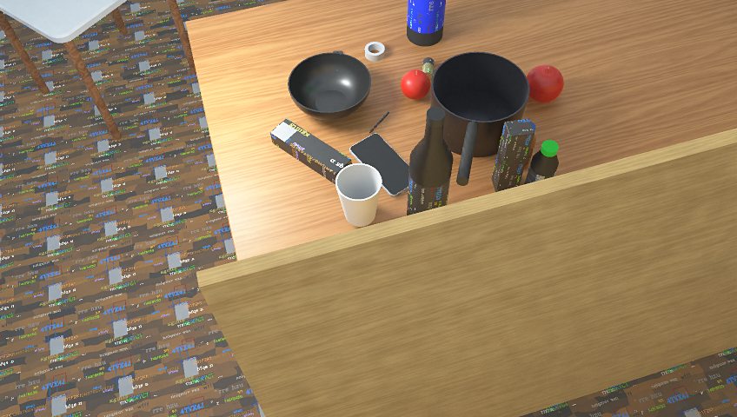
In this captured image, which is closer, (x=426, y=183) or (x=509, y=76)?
(x=426, y=183)

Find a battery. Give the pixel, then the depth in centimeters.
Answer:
[428,67], 149.0 centimeters

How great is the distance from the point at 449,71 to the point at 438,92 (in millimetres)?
51

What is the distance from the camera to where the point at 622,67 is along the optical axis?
151.4 centimetres

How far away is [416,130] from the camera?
4.651 ft

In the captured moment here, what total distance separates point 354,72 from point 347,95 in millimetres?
55

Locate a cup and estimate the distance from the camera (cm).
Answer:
(359, 188), 128.0 cm

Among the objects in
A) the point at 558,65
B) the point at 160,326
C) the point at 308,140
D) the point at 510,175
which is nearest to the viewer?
the point at 510,175

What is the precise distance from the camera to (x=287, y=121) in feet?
4.563

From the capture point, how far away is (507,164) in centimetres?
124.5

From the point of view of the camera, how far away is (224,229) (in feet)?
6.574

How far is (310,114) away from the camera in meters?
1.382

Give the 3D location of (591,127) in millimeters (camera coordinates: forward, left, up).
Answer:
(1414, -486, 177)

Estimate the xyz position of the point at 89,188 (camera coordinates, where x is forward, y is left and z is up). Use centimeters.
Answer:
(210.3, 90.6, 6.6)

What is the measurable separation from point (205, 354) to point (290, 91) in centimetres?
79.9

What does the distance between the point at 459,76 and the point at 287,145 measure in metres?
0.410

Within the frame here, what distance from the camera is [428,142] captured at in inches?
42.58

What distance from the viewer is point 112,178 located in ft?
6.965

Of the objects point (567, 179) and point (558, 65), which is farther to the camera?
point (558, 65)

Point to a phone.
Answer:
(383, 162)
